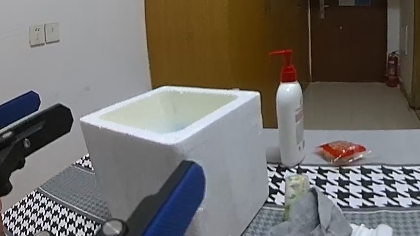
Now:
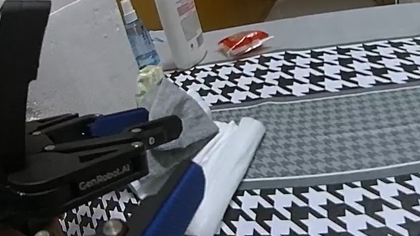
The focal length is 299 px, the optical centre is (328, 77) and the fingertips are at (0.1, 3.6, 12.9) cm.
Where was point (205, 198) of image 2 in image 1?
out of view
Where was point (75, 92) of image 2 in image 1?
[229, 185]
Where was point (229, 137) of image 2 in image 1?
out of view
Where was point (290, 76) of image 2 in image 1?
[394, 189]
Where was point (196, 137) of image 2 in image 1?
out of view
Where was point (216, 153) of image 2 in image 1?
out of view
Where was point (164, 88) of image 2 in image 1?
[322, 198]
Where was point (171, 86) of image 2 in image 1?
[324, 196]
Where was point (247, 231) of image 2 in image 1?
out of view
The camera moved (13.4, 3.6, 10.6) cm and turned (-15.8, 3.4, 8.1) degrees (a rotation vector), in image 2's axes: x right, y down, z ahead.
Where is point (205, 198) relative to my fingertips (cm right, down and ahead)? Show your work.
Same point in image 1: out of view, so can't triangulate
Depth by eye ≈ 18.6 cm
Right of the camera ≈ -8.7 cm
Down from the camera ≈ 8.6 cm
From the fingertips = (right, down, depth) − fingertips = (-8.7, 8.6, 18.6) − (0.1, 3.6, 12.9) = (-8.8, 5.0, 5.7) cm
Between the fingers? no
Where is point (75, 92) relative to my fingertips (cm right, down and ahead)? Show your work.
Same point in image 1: (229, 185)
Lens distortion: too large to triangulate
Depth by eye ≈ 21.6 cm
Right of the camera ≈ -25.1 cm
Down from the camera ≈ 1.4 cm
From the fingertips = (right, down, depth) − fingertips = (-25.1, 1.4, 21.6) − (0.1, 3.6, 12.9) = (-25.2, -2.2, 8.7) cm
Between the fingers? no
